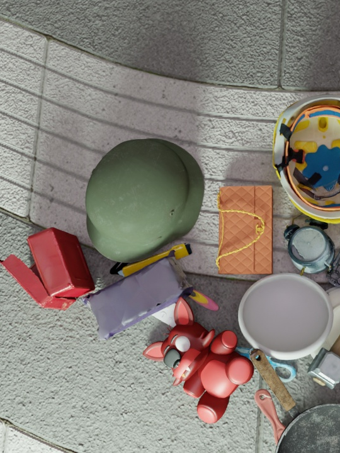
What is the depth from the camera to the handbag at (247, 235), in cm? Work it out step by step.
Edges: (244, 186), (243, 274)
Real size parallel to the image plane ≈ 17.5 cm
Apparent size = √((244 - 243)² + (274 - 186)²) = 88 px
Focal length ≈ 580 px
Distance = focal length · real size / apparent size = 580 · 17.5 / 88 = 115.3 cm
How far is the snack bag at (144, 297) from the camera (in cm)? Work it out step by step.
Edges: (95, 319), (184, 274)
Real size parallel to the image plane ≈ 19.3 cm
Apparent size = √((184 - 95)² + (319 - 274)²) = 100 px
Distance = focal length · real size / apparent size = 580 · 19.3 / 100 = 111.9 cm
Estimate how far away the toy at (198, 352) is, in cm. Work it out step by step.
Edges: (145, 348), (225, 410)
Real size parallel to the image plane ≈ 19.1 cm
Apparent size = √((225 - 145)² + (410 - 348)²) = 101 px
Distance = focal length · real size / apparent size = 580 · 19.1 / 101 = 109.7 cm
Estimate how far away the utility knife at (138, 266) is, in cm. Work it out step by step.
Edges: (110, 272), (191, 248)
Real size parallel to the image plane ≈ 16.9 cm
Apparent size = √((191 - 110)² + (272 - 248)²) = 84 px
Distance = focal length · real size / apparent size = 580 · 16.9 / 84 = 116.7 cm
